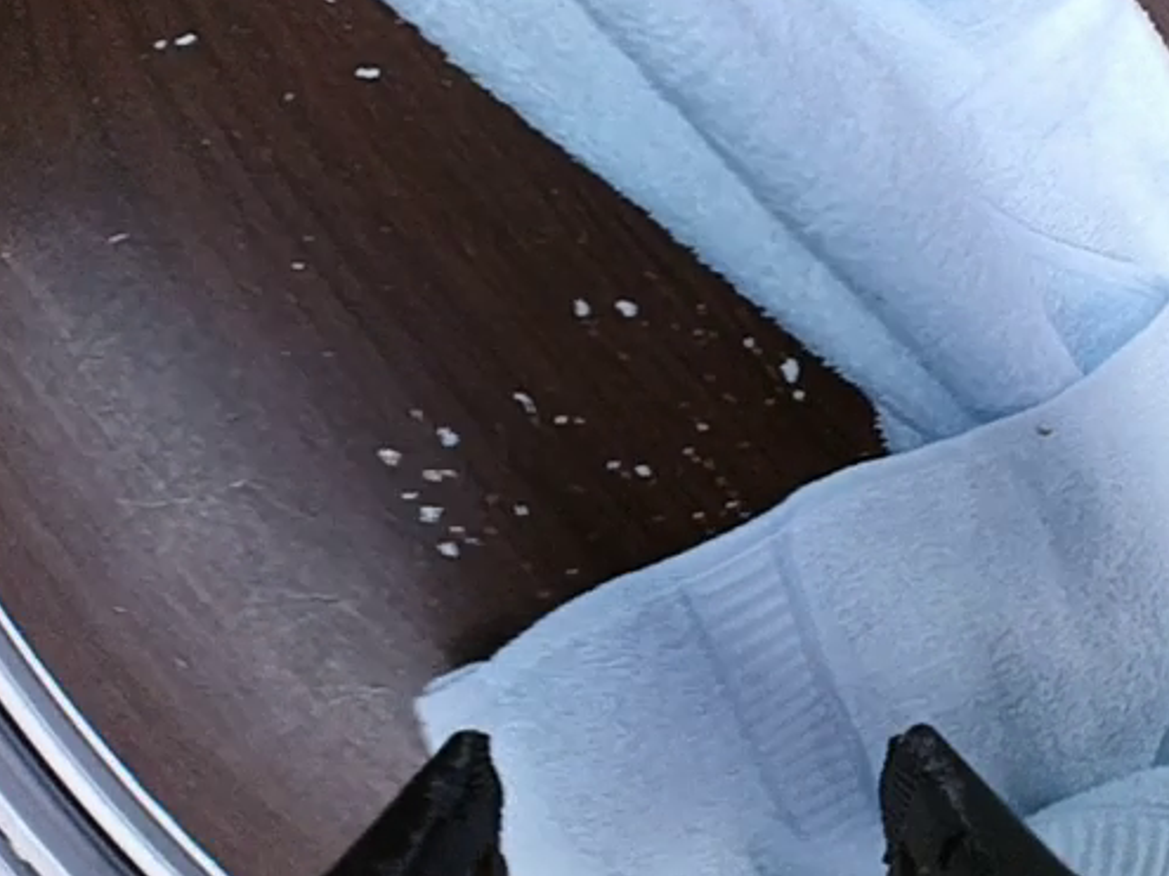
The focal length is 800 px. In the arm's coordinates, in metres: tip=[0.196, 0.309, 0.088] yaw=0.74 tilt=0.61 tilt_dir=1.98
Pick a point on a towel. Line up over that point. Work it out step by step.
Towel: at (900, 116)
Spot straight below the gripper: (628, 668)
Gap right in the picture ~ 0.051 m
Gap up in the picture ~ 0.105 m
Picture right, in the arm's axes = (cos(yaw), sin(yaw)) = (cos(0.74), sin(0.74)) = (0.738, 0.674)
Picture up, in the arm's axes = (-sin(yaw), cos(yaw)) = (-0.674, 0.738)
Move = gap right * picture right + gap up * picture up = 0.051 * (0.738, 0.674) + 0.105 * (-0.674, 0.738) = (-0.033, 0.112) m
Goal = tip + move = (0.196, 0.309) + (-0.033, 0.112) = (0.163, 0.421) m
Distance to move = sqrt((-0.033)**2 + 0.112**2) = 0.117 m
Lined up before the move (within 0.02 m)? 0.117 >= 0.02, so no
